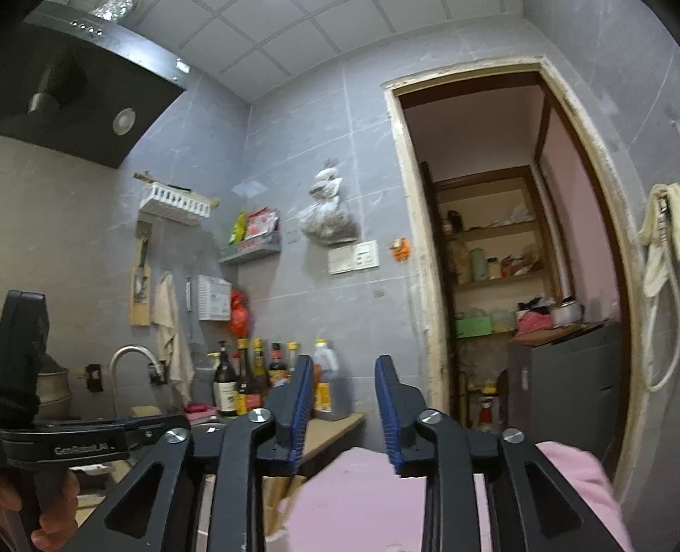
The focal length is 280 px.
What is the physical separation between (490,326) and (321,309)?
4.352 ft

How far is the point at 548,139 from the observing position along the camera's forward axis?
1202 millimetres

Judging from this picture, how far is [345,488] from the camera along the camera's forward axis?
0.360 metres

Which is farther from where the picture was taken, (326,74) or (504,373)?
(504,373)

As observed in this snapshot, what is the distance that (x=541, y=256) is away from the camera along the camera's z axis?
1.679 m

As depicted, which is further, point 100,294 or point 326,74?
point 326,74

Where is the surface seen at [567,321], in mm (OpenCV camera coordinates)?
(1146, 211, 1045)

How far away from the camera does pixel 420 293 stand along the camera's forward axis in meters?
0.798

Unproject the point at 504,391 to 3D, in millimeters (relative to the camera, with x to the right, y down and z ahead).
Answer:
(1016, 693, 1390)

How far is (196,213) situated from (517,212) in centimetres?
207.7

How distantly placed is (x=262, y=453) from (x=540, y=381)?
1189 millimetres

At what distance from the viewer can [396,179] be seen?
0.886 m

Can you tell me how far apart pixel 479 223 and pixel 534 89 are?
1.151 meters

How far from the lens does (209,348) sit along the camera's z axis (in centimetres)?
94.3

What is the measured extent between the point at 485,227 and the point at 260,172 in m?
1.617

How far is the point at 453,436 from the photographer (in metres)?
0.065

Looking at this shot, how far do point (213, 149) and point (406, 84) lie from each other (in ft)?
2.927

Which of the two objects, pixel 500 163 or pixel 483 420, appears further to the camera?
pixel 500 163

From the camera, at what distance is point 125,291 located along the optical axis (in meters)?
0.683

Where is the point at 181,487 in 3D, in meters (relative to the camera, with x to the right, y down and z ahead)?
(-0.039, 0.051, 0.045)

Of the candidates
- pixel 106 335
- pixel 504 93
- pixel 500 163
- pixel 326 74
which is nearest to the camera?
pixel 106 335

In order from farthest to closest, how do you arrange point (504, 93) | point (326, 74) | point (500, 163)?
point (500, 163), point (504, 93), point (326, 74)

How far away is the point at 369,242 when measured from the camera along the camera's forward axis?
0.887 metres
